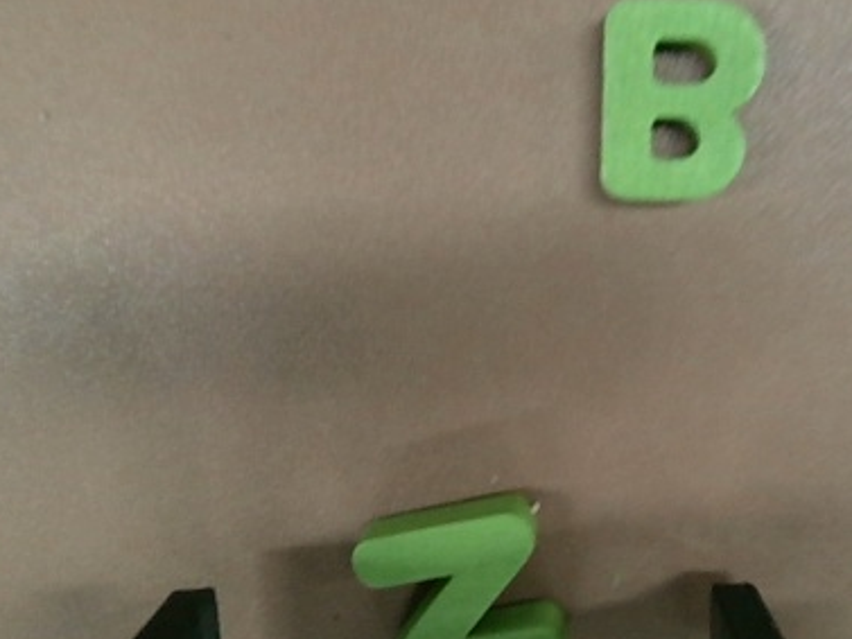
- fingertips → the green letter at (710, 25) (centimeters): 11.2
